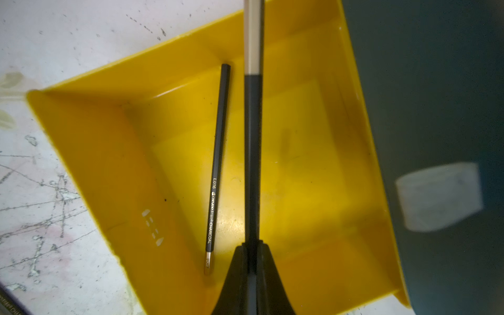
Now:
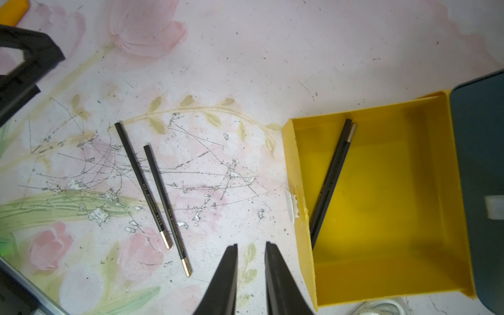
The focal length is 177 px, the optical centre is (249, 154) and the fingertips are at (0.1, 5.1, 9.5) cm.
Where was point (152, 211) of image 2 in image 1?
out of view
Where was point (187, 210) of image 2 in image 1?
[13, 266]
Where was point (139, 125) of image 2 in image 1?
out of view
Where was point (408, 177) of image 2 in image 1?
[327, 133]
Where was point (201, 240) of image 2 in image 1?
[53, 299]
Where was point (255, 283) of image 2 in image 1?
out of view
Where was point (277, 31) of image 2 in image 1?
out of view
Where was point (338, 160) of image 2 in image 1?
[221, 135]
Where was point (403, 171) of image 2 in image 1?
[319, 126]
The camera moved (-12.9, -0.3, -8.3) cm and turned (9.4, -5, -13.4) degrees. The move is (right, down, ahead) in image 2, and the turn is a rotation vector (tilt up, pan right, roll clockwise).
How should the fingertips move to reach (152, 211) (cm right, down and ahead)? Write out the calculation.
Match in image 1: out of view, so can't triangulate
Depth ≈ 24.0 cm
Right of the camera ≈ -13.2 cm
Down from the camera ≈ 7.4 cm
From the fingertips = (right, down, depth) − fingertips = (-13.2, 7.4, 24.0) − (0.1, 5.1, 9.5) = (-13.3, 2.3, 14.5) cm
Between the fingers? no
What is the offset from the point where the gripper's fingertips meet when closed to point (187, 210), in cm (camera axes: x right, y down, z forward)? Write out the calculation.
Match in image 1: (13, 266)
Lens distortion: small
Without the rotation = (13, 266) rotated by (-9.4, 5, 13.4) degrees = (12, 237)
Shift in x = 12 − 187 = -175 px
Pixels from centre = 12 − 249 = -237 px
Depth = (focal length × move right − pixels from centre × move ahead) ÷ shift = (177 × (-12.9) − (-237) × (-8.3)) ÷ (-175) = (-2283.3 − 1967.1) ÷ (-175) = -4250.4 ÷ (-175) = 24.3 cm
Right of the camera ≈ -8.6 cm
Down from the camera ≈ 7.2 cm
From the fingertips = (right, down, depth) − fingertips = (-8.6, 7.2, 24.3) − (0.1, 5.1, 9.5) = (-8.7, 2.1, 14.8) cm
Between the fingers? no
